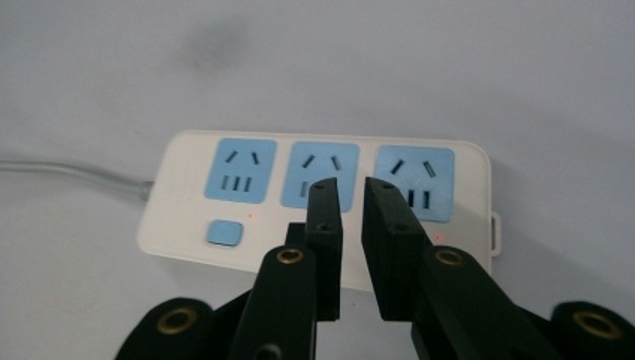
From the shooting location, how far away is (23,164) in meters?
0.247

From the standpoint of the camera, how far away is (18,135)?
0.262 metres

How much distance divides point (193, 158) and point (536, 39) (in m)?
0.201

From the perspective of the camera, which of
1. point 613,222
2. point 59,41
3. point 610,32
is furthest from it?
point 59,41

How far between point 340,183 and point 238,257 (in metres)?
0.057

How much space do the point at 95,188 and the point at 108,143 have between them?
3.5 centimetres

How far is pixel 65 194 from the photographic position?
22.7 centimetres

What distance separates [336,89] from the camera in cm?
20.4

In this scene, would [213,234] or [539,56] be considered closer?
[213,234]

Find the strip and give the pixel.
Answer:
[280, 221]

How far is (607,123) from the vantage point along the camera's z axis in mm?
156

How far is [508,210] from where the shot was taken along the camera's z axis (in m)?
0.155

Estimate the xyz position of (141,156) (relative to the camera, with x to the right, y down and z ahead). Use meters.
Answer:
(-0.120, -0.016, 0.222)

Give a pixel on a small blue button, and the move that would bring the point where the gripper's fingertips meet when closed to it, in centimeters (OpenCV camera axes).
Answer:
(225,231), offset (-5.2, 1.8, 4.2)

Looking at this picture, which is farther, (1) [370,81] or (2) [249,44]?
(2) [249,44]

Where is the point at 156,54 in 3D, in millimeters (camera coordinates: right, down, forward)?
(-127, -99, 257)

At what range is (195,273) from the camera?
181 mm

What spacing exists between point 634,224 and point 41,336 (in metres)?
0.313

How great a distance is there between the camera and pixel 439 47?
0.641 feet
